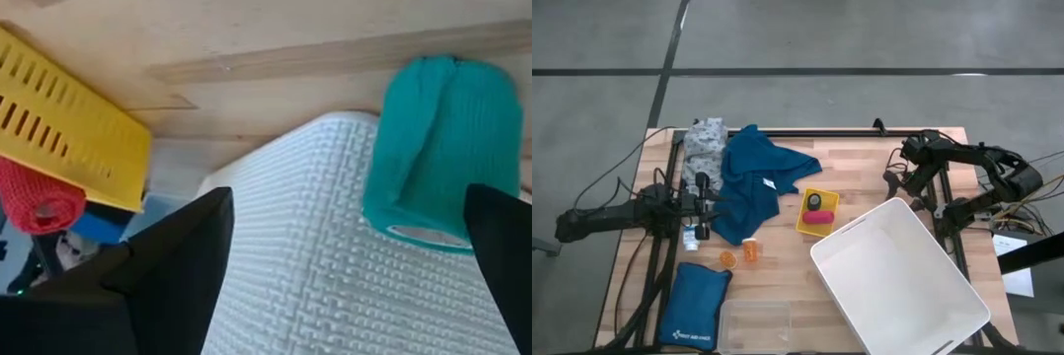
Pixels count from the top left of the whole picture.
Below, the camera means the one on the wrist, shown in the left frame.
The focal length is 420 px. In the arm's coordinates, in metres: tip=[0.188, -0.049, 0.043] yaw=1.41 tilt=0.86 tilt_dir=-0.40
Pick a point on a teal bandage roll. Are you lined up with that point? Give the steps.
Teal bandage roll: pixel (443, 148)
Spot straight below the gripper: (402, 37)
Offset right in the image ~ 0.019 m
Offset up in the image ~ -0.007 m
Image right, in the arm's axes = (cos(yaw), sin(yaw)) = (cos(1.41), sin(1.41)) = (0.160, 0.987)
Image up, in the arm's axes = (-sin(yaw), cos(yaw)) = (-0.987, 0.160)
Move = offset right * image right + offset up * image up = 0.019 * (0.160, 0.987) + (-0.007) * (-0.987, 0.160) = (0.010, 0.018) m
New position = tip + move = (0.188, -0.049) + (0.010, 0.018) = (0.198, -0.031) m
Length of the move = sqrt(0.010**2 + 0.018**2) = 0.021 m
Lined up (within 0.02 m)? 0.021 >= 0.02, so no
